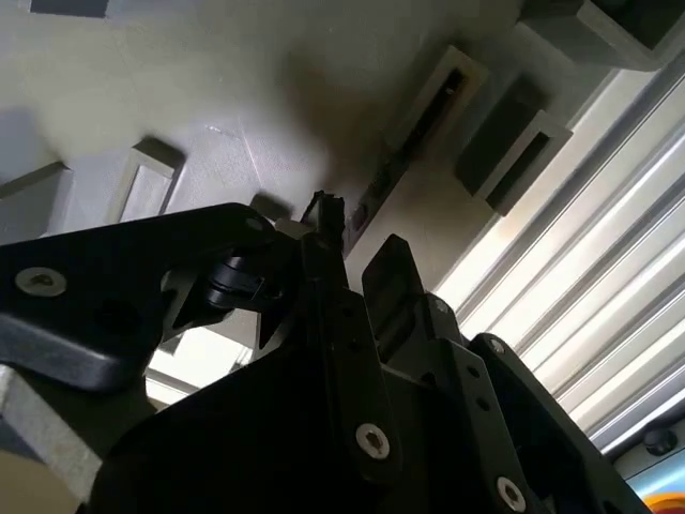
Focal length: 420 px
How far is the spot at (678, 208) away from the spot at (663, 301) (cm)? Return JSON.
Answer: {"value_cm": 5.0}
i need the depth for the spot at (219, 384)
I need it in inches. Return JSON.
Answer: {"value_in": 2.8}
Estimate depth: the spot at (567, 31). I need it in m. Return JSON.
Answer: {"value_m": 0.124}
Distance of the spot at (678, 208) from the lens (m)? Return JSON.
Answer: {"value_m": 0.181}
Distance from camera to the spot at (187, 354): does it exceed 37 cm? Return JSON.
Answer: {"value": false}
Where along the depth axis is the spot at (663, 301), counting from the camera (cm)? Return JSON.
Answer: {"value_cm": 20.4}
